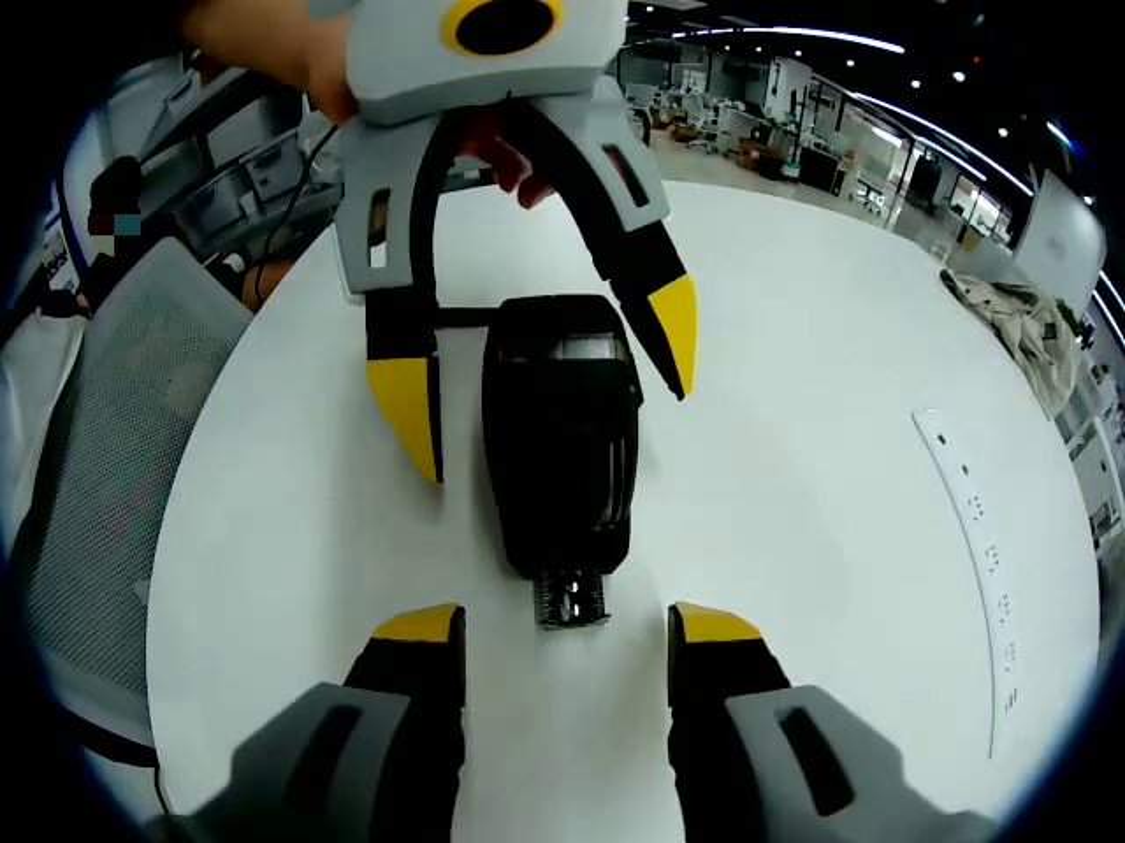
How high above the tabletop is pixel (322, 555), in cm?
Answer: Its height is 0.0 cm.
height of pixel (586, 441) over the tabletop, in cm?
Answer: Its height is 7.3 cm.
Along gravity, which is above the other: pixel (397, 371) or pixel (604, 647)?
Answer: It's pixel (397, 371).
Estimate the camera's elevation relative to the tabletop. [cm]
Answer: It's 15.1 cm up.
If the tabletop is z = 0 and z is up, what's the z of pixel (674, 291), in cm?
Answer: Its height is 8.0 cm.
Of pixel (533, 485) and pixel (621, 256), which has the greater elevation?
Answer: It's pixel (621, 256).
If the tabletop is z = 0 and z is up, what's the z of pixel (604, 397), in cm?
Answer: Its height is 7.9 cm.
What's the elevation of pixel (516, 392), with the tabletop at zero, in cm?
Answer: Its height is 7.9 cm.
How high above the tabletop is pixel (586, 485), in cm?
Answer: It's 6.3 cm up.
